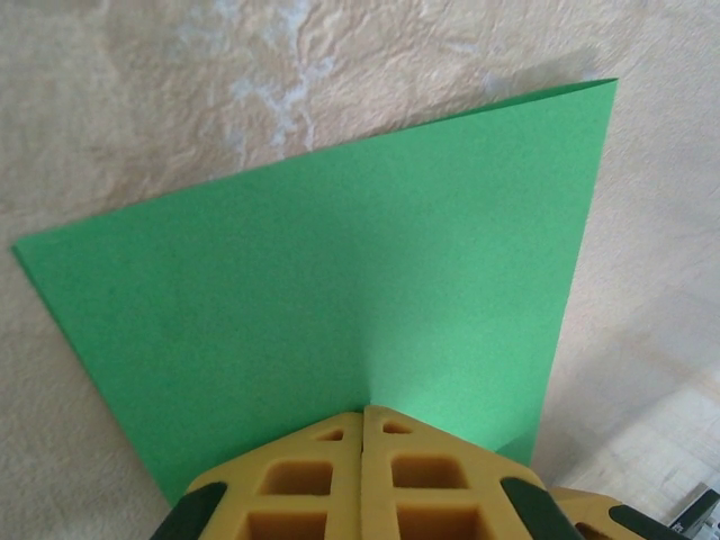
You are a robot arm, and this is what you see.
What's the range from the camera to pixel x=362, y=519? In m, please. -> 0.055 m.
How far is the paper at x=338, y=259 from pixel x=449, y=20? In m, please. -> 0.039 m.
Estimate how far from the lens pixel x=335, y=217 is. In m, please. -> 0.067 m.
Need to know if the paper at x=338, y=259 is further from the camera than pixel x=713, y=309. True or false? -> False.
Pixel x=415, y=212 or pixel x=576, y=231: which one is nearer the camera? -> Pixel x=415, y=212.
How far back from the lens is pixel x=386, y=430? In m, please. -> 0.082 m.
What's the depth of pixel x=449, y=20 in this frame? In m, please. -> 0.064 m.
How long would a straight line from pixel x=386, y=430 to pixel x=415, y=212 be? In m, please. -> 0.041 m.
